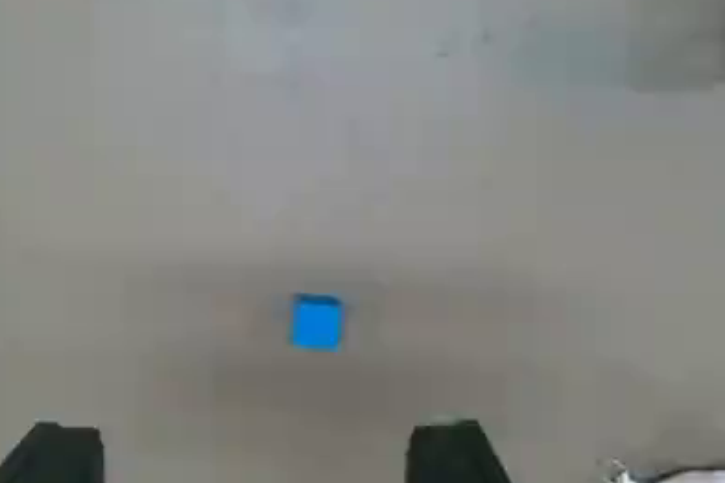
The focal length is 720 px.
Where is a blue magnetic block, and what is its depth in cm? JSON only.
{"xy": [314, 314], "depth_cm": 56.3}
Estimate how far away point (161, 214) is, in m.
0.588
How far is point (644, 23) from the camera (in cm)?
56.7
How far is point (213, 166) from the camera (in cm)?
58.3
